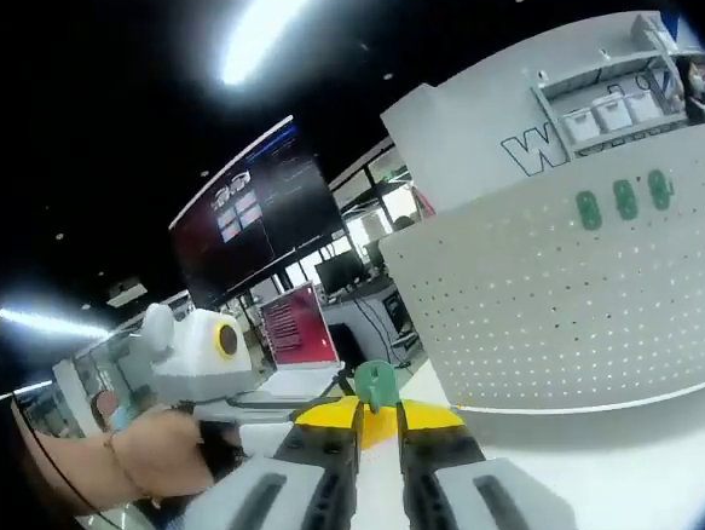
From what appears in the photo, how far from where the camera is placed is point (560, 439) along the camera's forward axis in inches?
8.53

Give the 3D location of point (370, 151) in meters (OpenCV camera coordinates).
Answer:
(0.261, -1.826, 3.844)

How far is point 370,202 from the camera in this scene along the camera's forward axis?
172.75 inches

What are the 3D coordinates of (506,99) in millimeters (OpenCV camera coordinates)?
(1516, -1754, 1882)

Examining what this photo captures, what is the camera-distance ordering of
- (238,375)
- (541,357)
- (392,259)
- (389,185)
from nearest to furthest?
1. (238,375)
2. (541,357)
3. (392,259)
4. (389,185)

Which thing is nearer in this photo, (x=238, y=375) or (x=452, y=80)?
(x=238, y=375)

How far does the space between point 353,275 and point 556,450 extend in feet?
9.58

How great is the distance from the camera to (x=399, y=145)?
2.78 m

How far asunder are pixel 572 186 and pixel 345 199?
4.71m

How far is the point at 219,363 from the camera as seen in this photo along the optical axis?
0.487 feet

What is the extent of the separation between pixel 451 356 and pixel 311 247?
1.301 ft

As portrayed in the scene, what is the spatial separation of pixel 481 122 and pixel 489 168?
51.9 cm

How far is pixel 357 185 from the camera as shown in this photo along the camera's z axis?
4.45m

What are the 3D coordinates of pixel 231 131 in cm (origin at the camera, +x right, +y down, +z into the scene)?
(-120.5, -131.1, 206.1)

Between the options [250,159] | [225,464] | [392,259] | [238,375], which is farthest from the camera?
[250,159]

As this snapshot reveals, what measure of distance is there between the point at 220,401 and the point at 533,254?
34.4cm

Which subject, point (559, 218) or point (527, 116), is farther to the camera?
point (527, 116)

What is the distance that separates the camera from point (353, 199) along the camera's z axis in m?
4.61

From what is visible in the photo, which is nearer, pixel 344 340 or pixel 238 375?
pixel 238 375

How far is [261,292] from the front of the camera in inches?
178.60

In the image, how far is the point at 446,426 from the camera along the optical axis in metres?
0.07

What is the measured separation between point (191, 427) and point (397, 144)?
10.337ft

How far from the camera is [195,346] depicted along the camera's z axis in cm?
13.5
